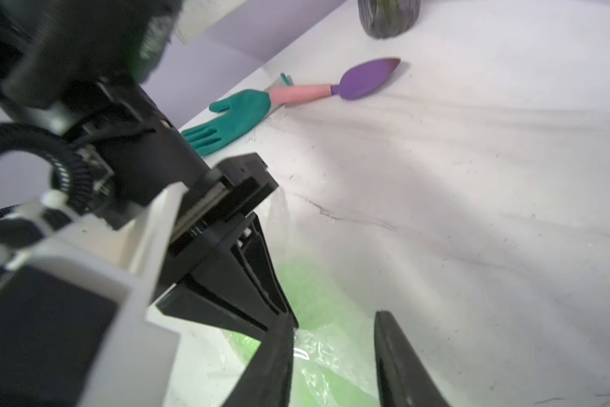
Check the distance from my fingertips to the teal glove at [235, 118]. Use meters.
About 0.439 m from the teal glove at [235, 118].
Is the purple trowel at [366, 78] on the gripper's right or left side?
Pretty sure it's right.
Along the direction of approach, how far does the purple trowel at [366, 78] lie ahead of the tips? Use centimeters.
Close to 37.1 cm.
